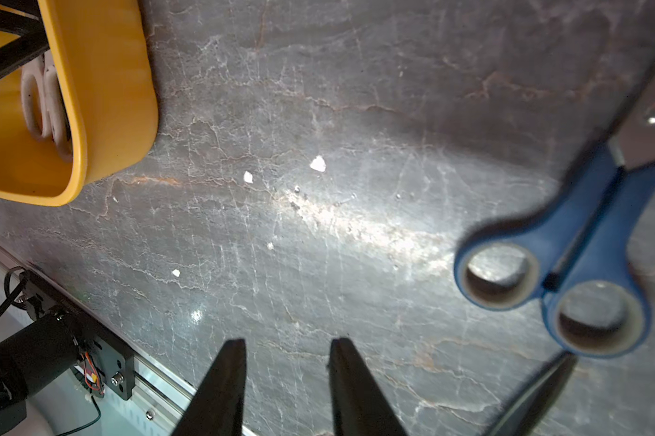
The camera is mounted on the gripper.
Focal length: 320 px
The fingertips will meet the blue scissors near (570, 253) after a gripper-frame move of 11.4cm right, 0.7cm up and 3.9cm forward.
